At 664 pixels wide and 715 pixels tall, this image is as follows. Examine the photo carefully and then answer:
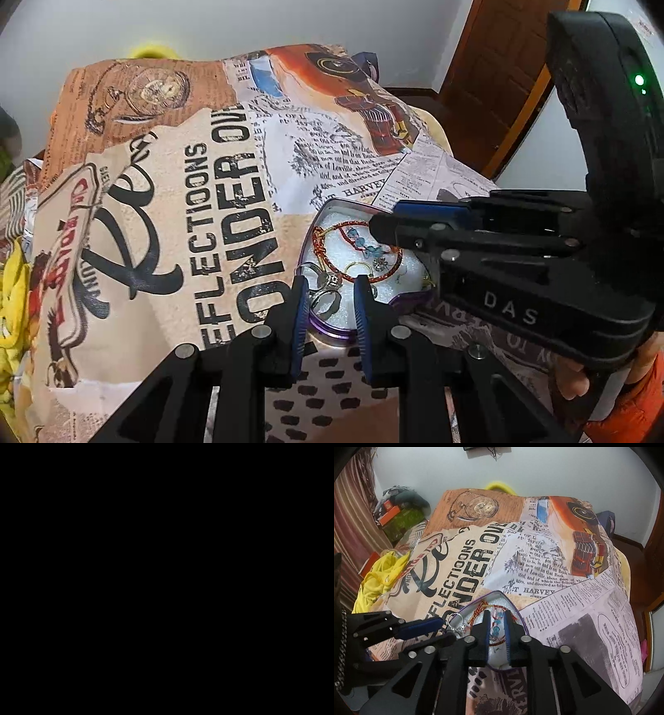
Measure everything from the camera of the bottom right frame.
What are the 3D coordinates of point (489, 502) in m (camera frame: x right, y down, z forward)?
(-0.019, -0.318, 0.433)

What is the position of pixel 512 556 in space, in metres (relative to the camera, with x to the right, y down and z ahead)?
(0.033, -0.048, 0.222)

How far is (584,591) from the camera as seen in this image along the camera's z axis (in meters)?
0.168

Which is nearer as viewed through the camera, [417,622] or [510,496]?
[417,622]

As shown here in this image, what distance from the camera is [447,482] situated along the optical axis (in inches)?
38.49

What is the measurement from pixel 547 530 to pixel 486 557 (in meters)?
0.246

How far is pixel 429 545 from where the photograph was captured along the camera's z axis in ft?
1.245

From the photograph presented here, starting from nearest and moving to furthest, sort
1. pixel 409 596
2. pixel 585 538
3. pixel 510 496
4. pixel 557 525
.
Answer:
pixel 409 596, pixel 585 538, pixel 557 525, pixel 510 496

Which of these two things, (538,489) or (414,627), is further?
(538,489)

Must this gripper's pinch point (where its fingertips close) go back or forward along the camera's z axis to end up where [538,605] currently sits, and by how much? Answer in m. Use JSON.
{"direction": "forward", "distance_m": 0.040}

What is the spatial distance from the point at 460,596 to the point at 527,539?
174 mm

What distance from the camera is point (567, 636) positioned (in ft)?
0.429

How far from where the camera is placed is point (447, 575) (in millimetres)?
234

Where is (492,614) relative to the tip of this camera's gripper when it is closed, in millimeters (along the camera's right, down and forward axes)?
(-3, 2, 27)

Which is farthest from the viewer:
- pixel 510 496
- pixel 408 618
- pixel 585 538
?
pixel 510 496

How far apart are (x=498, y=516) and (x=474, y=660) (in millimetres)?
443

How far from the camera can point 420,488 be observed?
3.380ft

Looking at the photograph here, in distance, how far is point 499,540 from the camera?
0.825 feet

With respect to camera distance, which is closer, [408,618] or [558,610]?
[558,610]

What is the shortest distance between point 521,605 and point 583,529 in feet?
1.264

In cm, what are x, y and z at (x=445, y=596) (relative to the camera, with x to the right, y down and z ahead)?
(-8.5, 2.3, 21.1)

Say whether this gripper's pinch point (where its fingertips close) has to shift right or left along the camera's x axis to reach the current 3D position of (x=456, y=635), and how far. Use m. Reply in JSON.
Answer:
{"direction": "left", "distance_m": 0.046}

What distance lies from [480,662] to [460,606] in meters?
0.139

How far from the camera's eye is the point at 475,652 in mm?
68

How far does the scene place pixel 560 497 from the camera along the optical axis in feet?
1.460

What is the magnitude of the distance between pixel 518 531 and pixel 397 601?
29.6cm

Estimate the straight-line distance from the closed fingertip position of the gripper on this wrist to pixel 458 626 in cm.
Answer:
5.0
